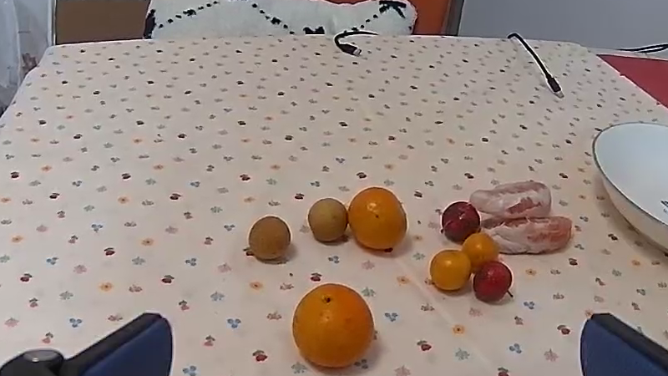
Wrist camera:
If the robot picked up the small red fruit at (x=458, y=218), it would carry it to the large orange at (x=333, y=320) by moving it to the left in the frame.
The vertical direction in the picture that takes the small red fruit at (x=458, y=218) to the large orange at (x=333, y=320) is down.
